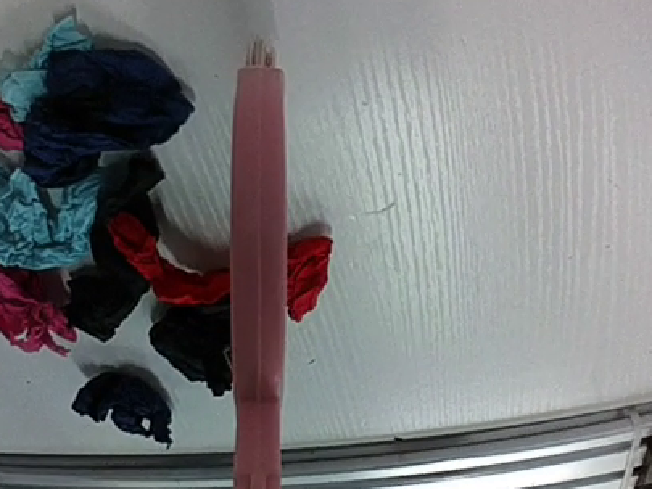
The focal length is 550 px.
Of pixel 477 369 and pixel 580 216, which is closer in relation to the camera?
pixel 580 216

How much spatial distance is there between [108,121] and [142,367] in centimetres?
14.9

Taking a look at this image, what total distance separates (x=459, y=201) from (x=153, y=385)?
0.196 metres

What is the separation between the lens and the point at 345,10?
0.639ft

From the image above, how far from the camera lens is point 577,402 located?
28.6cm

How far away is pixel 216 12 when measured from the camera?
0.646 ft

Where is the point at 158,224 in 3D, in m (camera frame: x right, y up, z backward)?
(-0.076, 0.010, -0.244)

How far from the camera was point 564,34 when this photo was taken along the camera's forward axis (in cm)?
19.2

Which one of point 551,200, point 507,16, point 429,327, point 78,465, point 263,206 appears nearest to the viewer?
point 263,206

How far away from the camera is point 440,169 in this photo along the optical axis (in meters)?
0.225

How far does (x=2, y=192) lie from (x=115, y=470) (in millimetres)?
214

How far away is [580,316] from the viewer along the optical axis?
0.256 meters

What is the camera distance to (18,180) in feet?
0.730

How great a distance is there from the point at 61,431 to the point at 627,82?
38.3 centimetres

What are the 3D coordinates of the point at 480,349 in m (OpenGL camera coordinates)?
(0.079, -0.052, -0.270)

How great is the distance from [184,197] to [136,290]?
0.173ft

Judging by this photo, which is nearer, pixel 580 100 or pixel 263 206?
pixel 263 206

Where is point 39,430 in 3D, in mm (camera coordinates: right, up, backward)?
(-198, -129, -333)

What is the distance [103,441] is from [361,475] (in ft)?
0.561

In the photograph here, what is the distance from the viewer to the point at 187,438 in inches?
12.61

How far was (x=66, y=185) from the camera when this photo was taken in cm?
22.2

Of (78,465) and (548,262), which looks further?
(78,465)

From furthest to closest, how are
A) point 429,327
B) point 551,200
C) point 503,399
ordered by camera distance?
point 503,399 > point 429,327 > point 551,200
